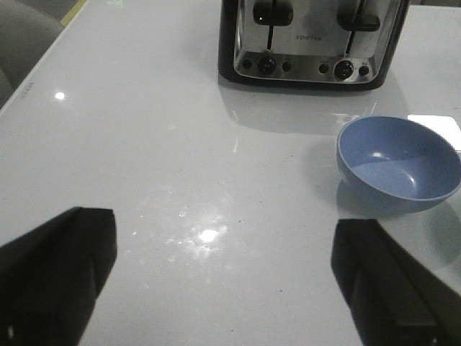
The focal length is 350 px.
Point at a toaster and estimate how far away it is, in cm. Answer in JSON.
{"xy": [333, 45], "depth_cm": 51.6}
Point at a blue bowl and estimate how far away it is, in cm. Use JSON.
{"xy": [399, 166], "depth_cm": 45.3}
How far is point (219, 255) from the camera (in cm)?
36.6
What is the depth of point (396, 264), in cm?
8.6
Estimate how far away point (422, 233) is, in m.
0.393
